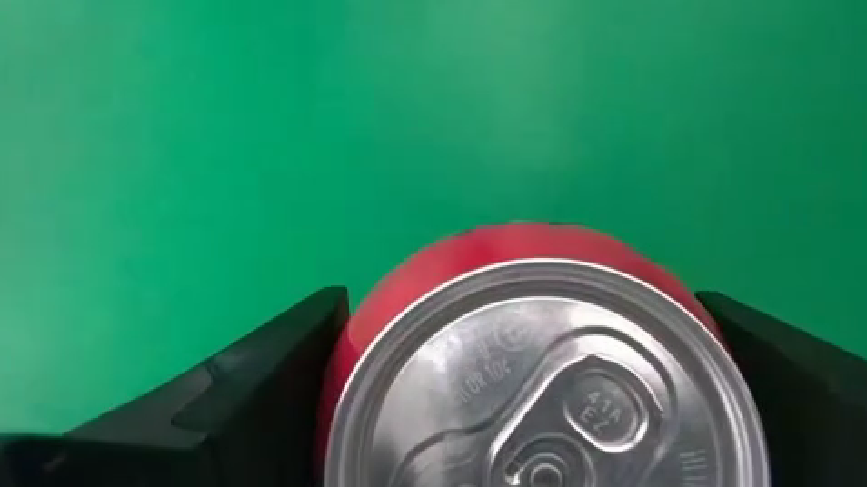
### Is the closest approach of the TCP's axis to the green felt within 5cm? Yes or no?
no

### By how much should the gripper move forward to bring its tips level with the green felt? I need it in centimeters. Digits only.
12.9

